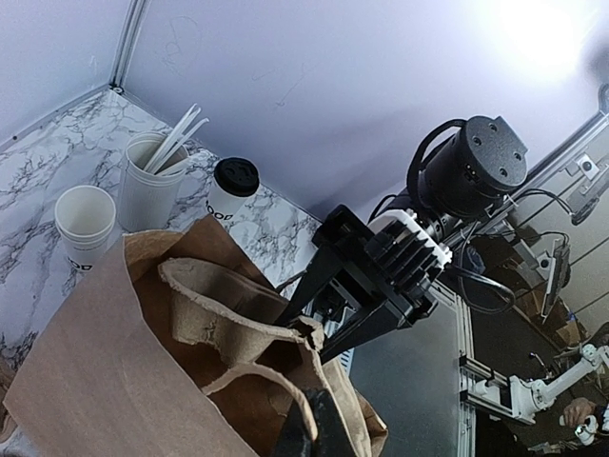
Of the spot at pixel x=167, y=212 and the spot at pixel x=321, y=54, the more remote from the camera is the spot at pixel x=321, y=54.
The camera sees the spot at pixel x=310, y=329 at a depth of 20.2cm.
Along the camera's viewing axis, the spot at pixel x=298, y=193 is 85.0cm out.
